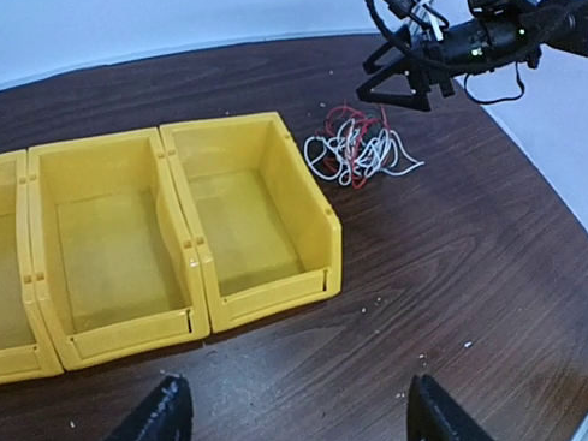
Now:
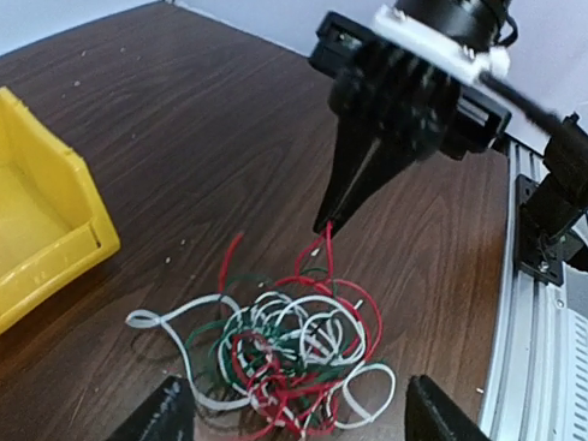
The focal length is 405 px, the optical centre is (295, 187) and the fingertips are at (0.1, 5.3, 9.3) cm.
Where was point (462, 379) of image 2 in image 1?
out of view
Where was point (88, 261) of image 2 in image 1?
[312, 298]
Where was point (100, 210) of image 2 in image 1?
[337, 265]
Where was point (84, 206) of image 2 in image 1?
[326, 256]
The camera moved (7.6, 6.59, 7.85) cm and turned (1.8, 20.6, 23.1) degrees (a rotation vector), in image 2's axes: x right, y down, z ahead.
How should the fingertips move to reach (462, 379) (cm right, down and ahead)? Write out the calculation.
In image 1: out of view, so can't triangulate
Depth by eye ≈ 28.1 cm
Right of the camera ≈ 13.4 cm
Down from the camera ≈ 15.3 cm
From the fingertips = (right, down, depth) - fingertips = (13.4, 15.3, 28.1) - (0.1, 5.3, 9.3) = (13.3, 10.0, 18.8) cm
Between the fingers? no
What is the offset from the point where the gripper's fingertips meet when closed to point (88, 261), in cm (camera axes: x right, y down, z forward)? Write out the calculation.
In image 1: (312, 298)
Lens distortion: too large to triangulate
Depth by eye ≈ 24.8 cm
Right of the camera ≈ -14.0 cm
Down from the camera ≈ 5.0 cm
From the fingertips = (right, down, depth) - fingertips = (-14.0, 5.0, 24.8) - (0.1, 5.3, 9.3) = (-14.1, -0.3, 15.5) cm
Between the fingers? no
